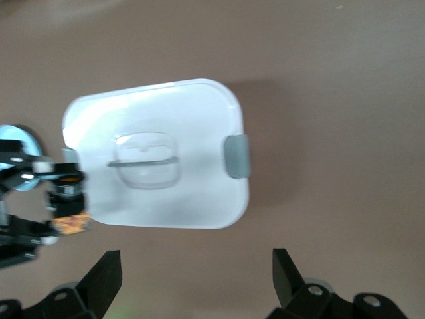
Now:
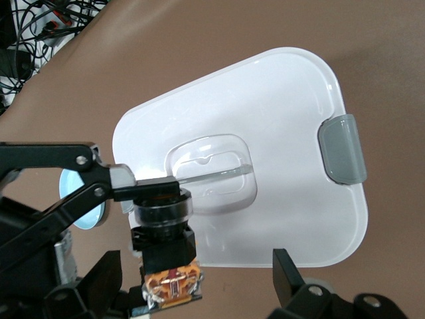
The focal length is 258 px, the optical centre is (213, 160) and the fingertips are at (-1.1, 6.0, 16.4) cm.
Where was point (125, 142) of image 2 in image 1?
[78, 124]
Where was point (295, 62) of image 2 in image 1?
[212, 92]
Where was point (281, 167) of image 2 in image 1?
[197, 162]
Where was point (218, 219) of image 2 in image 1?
[149, 192]
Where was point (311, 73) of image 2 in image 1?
[222, 101]
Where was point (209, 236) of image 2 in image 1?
[140, 204]
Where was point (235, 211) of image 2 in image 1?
[162, 188]
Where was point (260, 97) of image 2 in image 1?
[187, 111]
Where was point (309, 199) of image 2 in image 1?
[211, 185]
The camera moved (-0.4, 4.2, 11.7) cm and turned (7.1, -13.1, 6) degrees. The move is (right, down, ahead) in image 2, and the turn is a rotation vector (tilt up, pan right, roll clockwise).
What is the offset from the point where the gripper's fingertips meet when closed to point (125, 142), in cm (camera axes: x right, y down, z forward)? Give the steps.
Same point in image 1: (78, 124)
Lens distortion: small
With the camera's turn undone = (78, 124) rotated by (-7.1, 13.1, -6) degrees = (146, 168)
Parallax in y = 168 - 142 = 26 px
Pixels from centre = 168 - 160 = 8 px
Depth = (focal length * move down - pixels from centre * move ahead) / parallax = (258 * 4.2 - 8 * 11.7) / 26 = (1083.6 - 93.6) / 26 = 990 / 26 = 38.1 cm
Right of the camera = (x - centre x) * depth / focal length = (125 - 213) * 38.1 / 258 = -13.0 cm
Down from the camera = (y - centre y) * depth / focal length = (142 - 160) * 38.1 / 258 = -2.7 cm
Offset = (right, down, depth) - fingertips = (-13.0, -2.7, 38.1) - (-1.1, 6.0, 16.4) = (-11.9, -8.7, 21.7) cm
Between the fingers? no
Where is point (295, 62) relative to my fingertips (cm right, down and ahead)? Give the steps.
Same point in image 1: (212, 92)
Lens distortion: small
With the camera's turn undone = (212, 92) rotated by (-7.1, 13.1, -6) degrees = (266, 122)
Parallax in y = 122 - 62 = 60 px
Pixels from centre = 122 - 160 = -38 px
Depth = (focal length * move down - pixels from centre * move ahead) / parallax = (258 * 4.2 - (-38) * 11.7) / 60 = (1083.6 - (-444.6)) / 60 = 1528.2 / 60 = 25.5 cm
Right of the camera = (x - centre x) * depth / focal length = (295 - 213) * 25.5 / 258 = 8.1 cm
Down from the camera = (y - centre y) * depth / focal length = (62 - 160) * 25.5 / 258 = -9.7 cm
Offset = (right, down, depth) - fingertips = (8.1, -9.7, 25.5) - (-1.1, 6.0, 16.4) = (9.2, -15.7, 9.1) cm
Between the fingers? no
